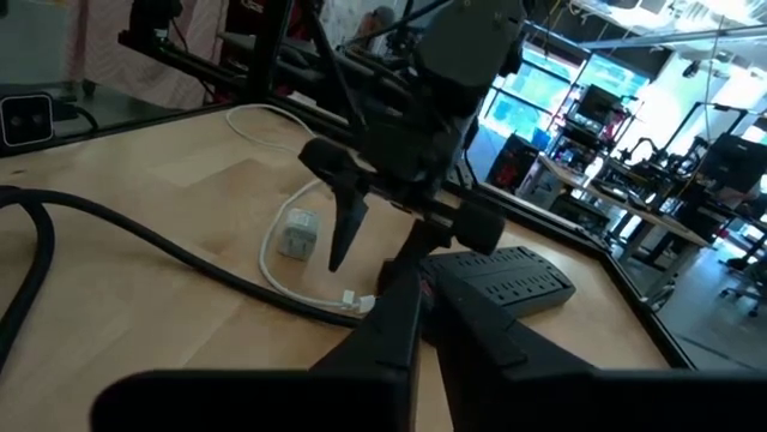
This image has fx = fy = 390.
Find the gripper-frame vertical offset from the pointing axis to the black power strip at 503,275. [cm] 17 cm down
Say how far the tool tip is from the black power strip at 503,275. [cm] approx 37 cm
